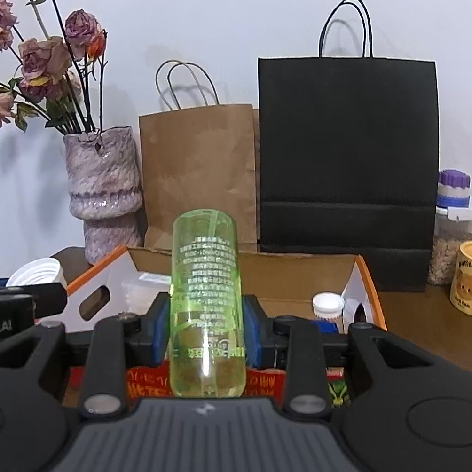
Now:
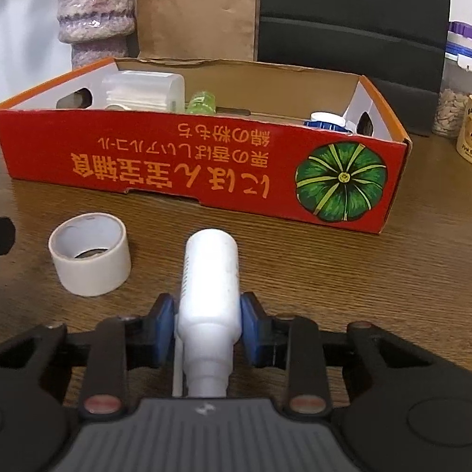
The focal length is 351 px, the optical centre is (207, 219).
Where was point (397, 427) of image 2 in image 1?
on the gripper
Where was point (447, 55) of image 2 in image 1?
[438, 210]
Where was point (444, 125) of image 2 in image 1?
[438, 275]
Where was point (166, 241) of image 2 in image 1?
hidden
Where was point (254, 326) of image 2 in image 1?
on the gripper
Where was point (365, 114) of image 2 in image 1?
[359, 305]
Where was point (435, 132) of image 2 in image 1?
[430, 283]
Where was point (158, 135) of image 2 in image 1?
hidden
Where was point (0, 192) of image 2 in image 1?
hidden
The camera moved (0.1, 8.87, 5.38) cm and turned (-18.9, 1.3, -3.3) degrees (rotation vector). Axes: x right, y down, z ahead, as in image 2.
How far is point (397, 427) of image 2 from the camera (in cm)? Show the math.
Match in image 1: it moves with the camera, so can't triangulate
Depth ≈ 4.5 cm
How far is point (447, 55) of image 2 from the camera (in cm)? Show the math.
Match in image 1: (438, 210)
Lens distortion: too large to triangulate
Depth ≈ 34.5 cm
